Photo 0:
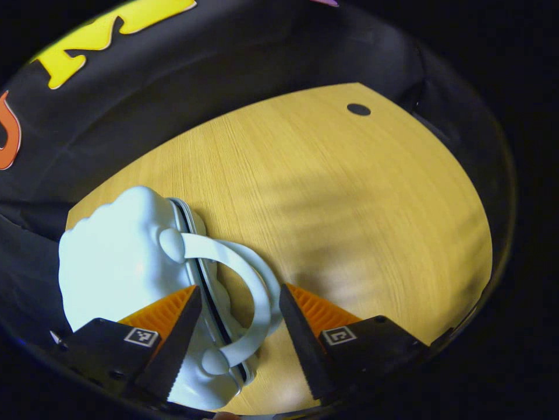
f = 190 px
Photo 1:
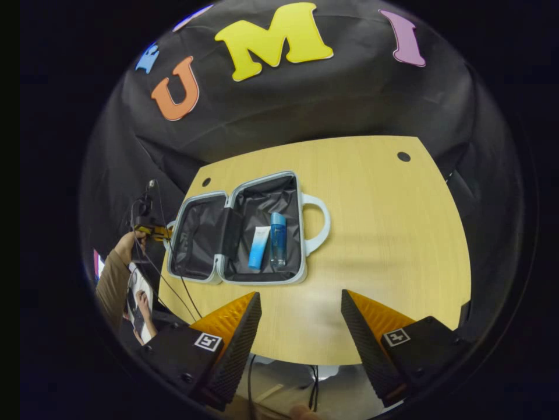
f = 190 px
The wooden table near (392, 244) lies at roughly 14.6 inches from the camera.
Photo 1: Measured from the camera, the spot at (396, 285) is 12.2 inches away.
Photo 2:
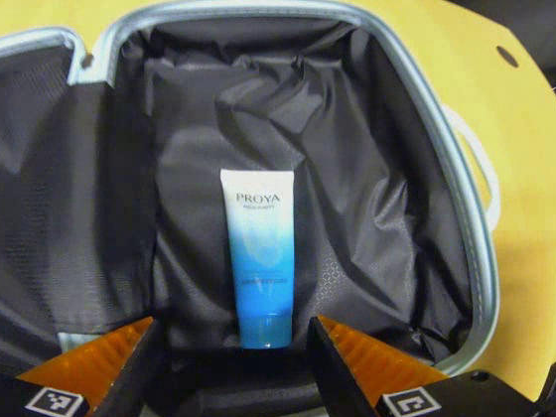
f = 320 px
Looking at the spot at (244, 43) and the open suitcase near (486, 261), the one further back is the spot at (244, 43).
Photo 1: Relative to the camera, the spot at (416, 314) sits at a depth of 9.7 inches.
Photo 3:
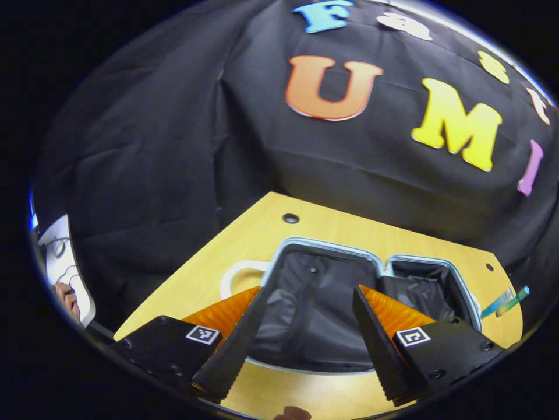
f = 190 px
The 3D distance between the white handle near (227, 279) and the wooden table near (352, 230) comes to 16.7 inches.
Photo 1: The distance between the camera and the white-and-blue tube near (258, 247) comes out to 18.3 inches.
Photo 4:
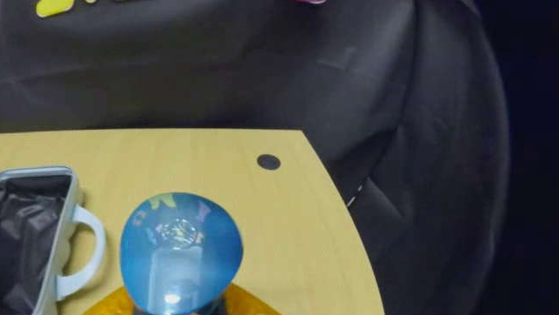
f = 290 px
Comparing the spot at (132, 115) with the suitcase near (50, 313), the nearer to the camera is the suitcase near (50, 313).
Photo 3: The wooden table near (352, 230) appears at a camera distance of 21.5 inches.
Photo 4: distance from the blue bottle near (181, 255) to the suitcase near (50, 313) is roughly 12.9 inches
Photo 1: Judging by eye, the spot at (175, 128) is 28.0 inches from the camera.
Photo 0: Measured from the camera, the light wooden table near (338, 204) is 11.0 inches away.
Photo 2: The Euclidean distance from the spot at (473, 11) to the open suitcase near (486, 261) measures 25.3 inches.
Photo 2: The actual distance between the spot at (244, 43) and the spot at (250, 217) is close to 6.6 inches.
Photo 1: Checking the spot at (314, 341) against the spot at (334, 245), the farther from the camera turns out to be the spot at (334, 245).
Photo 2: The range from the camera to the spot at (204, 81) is 9.1 inches.
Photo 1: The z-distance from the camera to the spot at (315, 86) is 19.5 inches.
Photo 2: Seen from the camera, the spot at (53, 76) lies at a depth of 6.0 inches.
